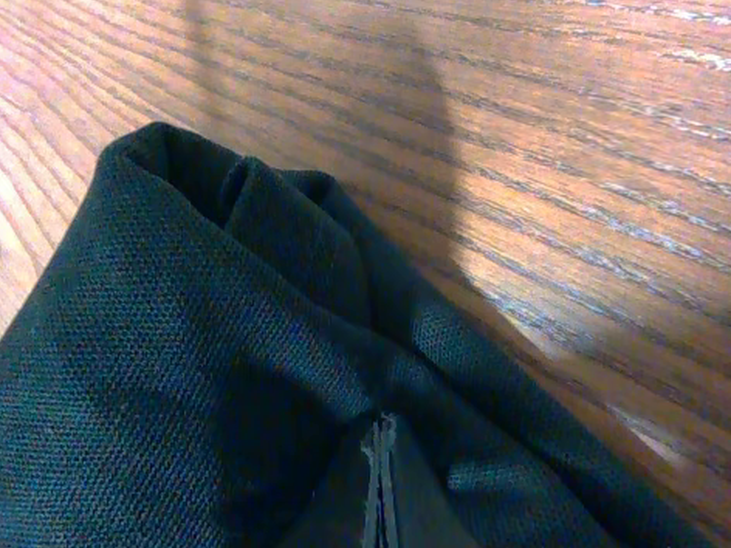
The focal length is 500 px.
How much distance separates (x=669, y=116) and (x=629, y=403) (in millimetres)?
47

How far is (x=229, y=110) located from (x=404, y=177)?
2.58 inches

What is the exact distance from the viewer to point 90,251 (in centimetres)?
8.2

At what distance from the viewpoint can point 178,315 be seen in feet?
0.262

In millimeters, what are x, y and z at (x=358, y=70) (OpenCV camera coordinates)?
(-2, -48, 117)

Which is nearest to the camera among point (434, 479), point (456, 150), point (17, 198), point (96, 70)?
point (434, 479)

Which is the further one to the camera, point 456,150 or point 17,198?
point 17,198

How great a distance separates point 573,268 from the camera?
0.283ft

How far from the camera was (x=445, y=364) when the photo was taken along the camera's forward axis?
0.314 feet

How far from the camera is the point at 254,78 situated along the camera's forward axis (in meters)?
0.139

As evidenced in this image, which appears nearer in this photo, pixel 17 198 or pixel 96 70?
pixel 96 70

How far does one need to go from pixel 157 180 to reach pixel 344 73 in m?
0.056

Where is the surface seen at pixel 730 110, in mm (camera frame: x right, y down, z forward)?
(55, -25, 74)

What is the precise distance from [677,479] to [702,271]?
3.2 cm

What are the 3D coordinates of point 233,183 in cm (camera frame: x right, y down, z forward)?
(-2.5, -1.7, 9.6)

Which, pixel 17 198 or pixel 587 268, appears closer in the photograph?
pixel 587 268

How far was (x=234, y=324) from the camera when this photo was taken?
8.3 centimetres

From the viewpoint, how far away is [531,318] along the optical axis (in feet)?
0.297

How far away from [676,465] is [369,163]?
0.082m

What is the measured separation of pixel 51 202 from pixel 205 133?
0.104 metres

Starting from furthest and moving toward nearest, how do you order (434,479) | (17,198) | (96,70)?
(17,198), (96,70), (434,479)

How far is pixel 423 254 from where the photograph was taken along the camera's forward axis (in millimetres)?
105

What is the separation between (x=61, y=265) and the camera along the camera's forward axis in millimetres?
85
